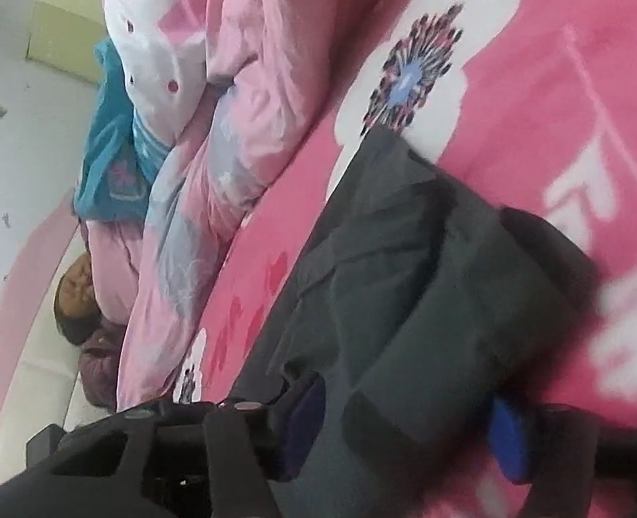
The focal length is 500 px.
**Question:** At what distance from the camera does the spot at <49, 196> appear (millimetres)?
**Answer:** 1780 mm

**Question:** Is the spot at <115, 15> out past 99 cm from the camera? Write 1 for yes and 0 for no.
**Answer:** 0

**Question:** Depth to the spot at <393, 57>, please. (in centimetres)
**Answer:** 39.7 cm

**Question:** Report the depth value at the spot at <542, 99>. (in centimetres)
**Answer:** 17.8 cm

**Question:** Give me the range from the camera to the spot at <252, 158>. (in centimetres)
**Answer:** 61.1 cm

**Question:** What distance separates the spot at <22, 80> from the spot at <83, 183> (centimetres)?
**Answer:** 168.2 cm

